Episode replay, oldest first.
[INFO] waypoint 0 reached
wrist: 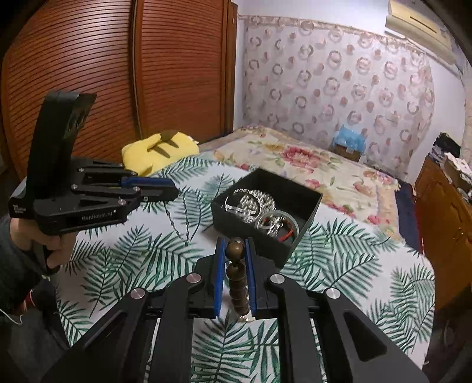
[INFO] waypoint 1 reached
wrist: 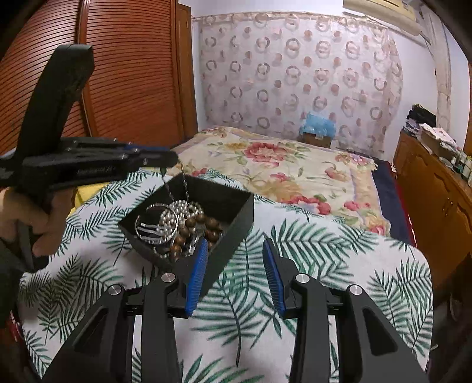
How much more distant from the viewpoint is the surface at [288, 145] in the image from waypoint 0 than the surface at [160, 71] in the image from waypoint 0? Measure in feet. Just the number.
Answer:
1.8
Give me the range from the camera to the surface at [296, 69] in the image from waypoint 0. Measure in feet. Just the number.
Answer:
5.1
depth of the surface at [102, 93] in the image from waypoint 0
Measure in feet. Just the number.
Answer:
1.8
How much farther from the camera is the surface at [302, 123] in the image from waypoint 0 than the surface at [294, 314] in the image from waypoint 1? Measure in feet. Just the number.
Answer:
5.9
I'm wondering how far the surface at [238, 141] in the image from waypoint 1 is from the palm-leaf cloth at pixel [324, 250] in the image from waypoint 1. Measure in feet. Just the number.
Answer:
3.8
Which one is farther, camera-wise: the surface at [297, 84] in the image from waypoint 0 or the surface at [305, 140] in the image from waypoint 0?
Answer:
surface at [305, 140] in the image from waypoint 0
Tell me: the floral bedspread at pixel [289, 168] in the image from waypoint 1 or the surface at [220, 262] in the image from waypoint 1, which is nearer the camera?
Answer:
surface at [220, 262] in the image from waypoint 1
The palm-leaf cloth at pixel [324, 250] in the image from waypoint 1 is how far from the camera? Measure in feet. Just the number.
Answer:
0.7
